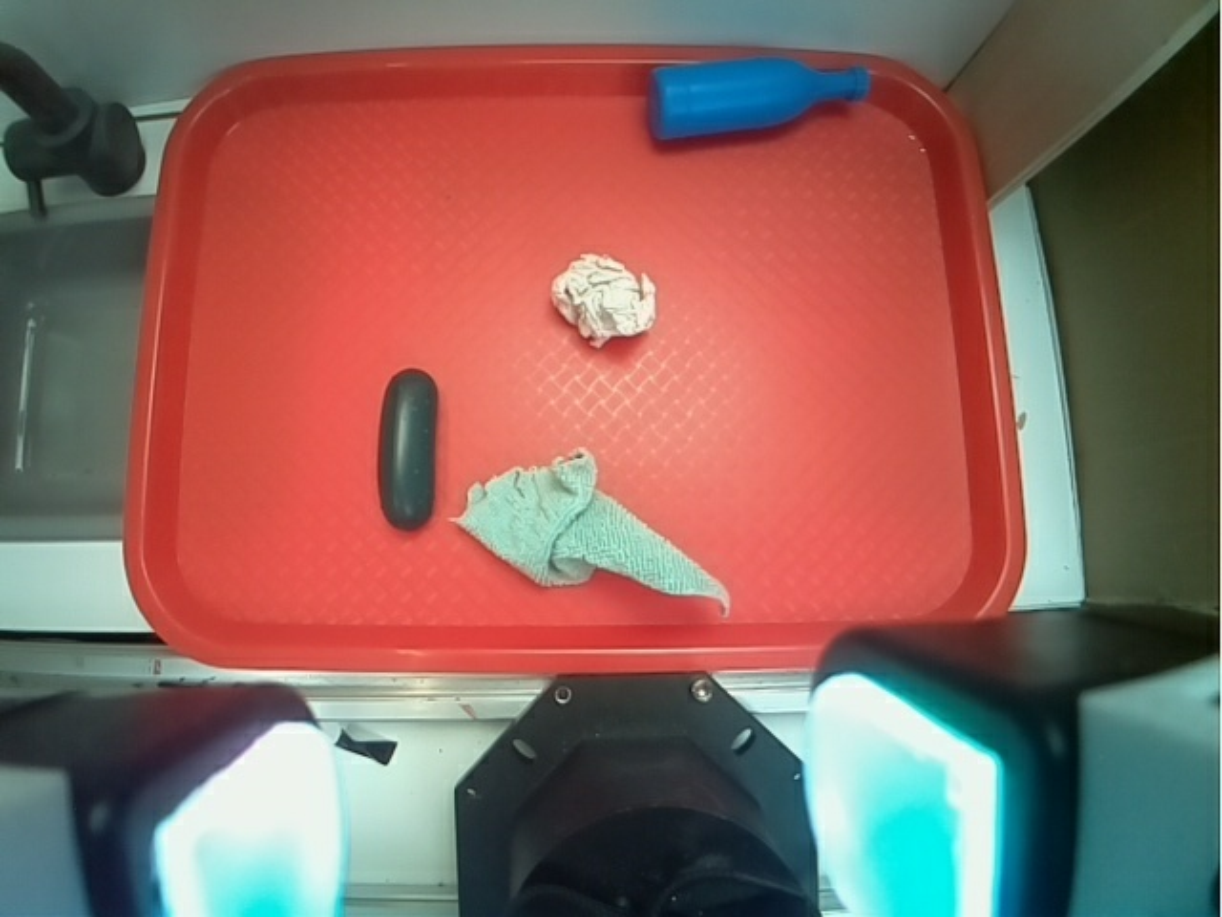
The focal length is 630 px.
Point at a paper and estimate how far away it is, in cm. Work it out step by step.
Pixel: (604, 298)
Opposite edges: (571, 263), (641, 333)
Apparent span = √((641 − 571)² + (333 − 263)²) = 99 px
Real span ≈ 4.7 cm
Distance from the camera = focal length × real span ÷ apparent span = 630 × 4.7 ÷ 99 = 29.9 cm
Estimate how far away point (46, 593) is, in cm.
29.1
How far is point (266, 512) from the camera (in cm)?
28.8
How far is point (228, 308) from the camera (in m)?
0.298
